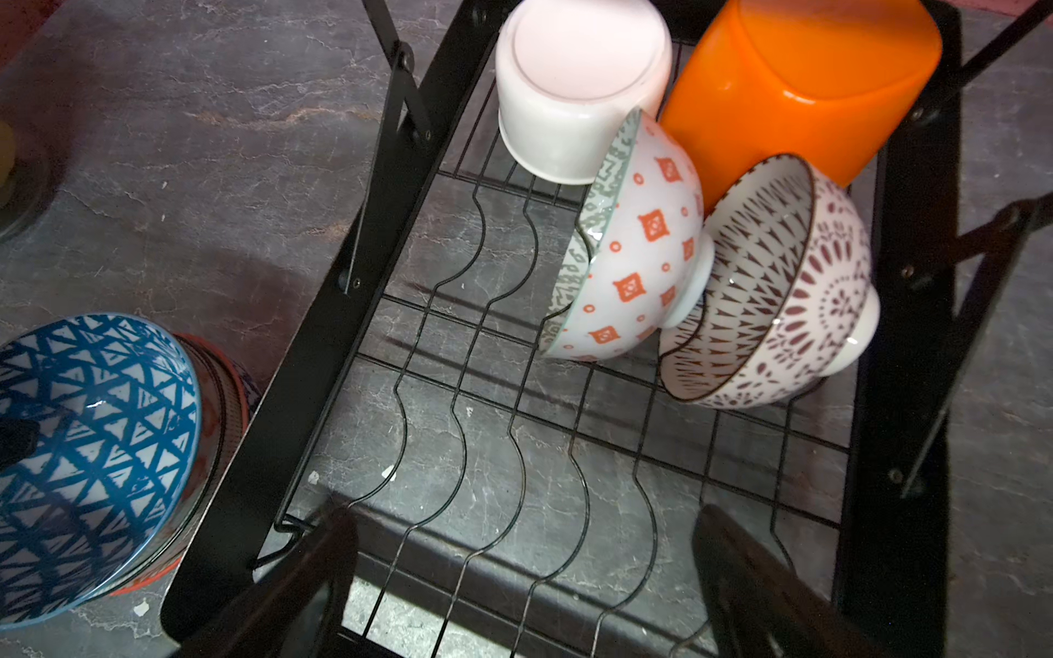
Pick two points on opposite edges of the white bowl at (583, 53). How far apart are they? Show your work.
Actual size ~ 9.1 cm
Edges: (498, 92), (663, 92)
Size in pixels = 663 - 498 = 165 px
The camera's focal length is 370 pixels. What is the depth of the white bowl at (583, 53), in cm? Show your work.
Depth = focal length * actual size / size in pixels = 370 * 9.1 / 165 = 20.4 cm
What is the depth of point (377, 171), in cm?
18.6
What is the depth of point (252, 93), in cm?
31.9
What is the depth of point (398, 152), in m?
0.20
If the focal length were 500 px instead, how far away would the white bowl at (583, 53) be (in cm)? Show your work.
Depth = focal length * actual size / size in pixels = 500 * 9.1 / 165 = 27.6 cm
